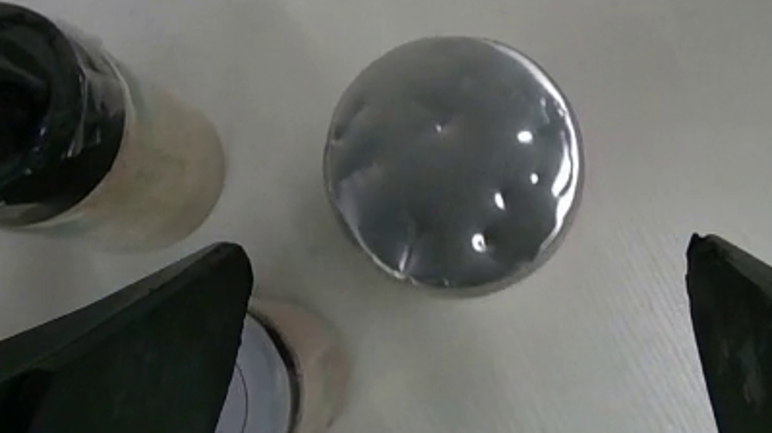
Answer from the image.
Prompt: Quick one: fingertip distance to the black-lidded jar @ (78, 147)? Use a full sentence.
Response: The black-lidded jar @ (78, 147) sits 5.0 inches from the gripper's fingertips.

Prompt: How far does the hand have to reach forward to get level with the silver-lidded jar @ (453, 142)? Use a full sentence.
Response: The silver-lidded jar @ (453, 142) lies ahead of the gripper tips, along the gripper axis, by 1.1 inches.

